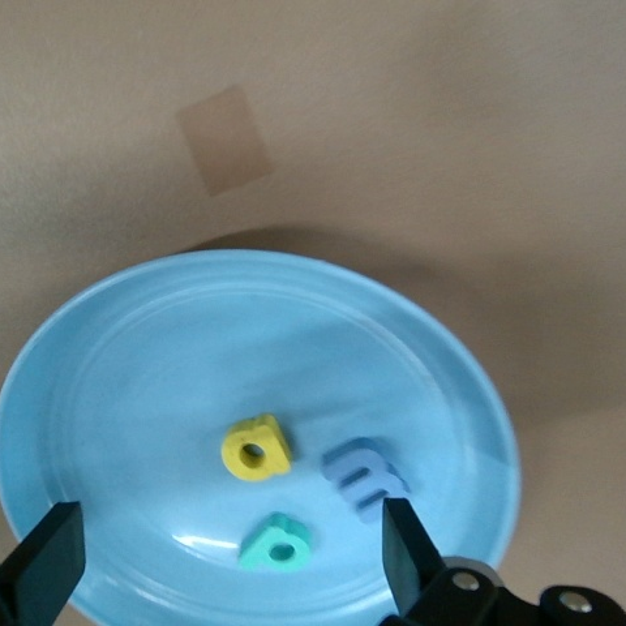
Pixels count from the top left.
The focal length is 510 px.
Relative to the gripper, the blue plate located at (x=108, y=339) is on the left.
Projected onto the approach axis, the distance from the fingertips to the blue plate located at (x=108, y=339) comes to 0.029m.
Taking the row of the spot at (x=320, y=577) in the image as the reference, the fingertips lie above it.
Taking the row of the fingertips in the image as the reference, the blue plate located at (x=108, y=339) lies above it.
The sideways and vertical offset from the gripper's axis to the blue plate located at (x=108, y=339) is 0.049m left and 0.052m up.
